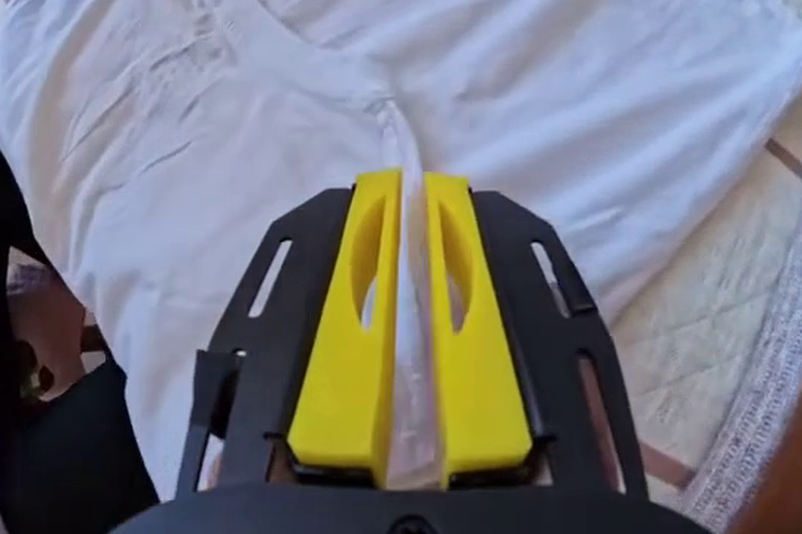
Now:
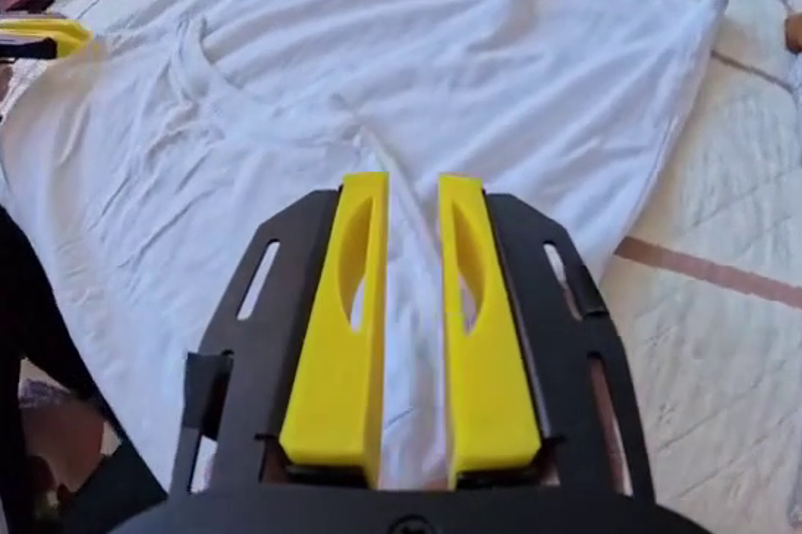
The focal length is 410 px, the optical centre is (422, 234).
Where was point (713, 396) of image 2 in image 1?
hidden
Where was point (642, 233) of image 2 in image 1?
hidden
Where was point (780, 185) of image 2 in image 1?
[721, 318]
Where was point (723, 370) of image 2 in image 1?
hidden
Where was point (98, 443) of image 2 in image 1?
[80, 323]
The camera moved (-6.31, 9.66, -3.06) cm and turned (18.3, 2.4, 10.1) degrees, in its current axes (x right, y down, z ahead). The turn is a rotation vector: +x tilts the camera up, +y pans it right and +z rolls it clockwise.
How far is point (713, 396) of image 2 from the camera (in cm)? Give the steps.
In image 1: hidden, so can't triangulate
Depth by eye ≈ 14.8 cm
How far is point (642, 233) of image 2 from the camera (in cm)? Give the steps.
In image 1: hidden, so can't triangulate
Depth by eye ≈ 18.6 cm
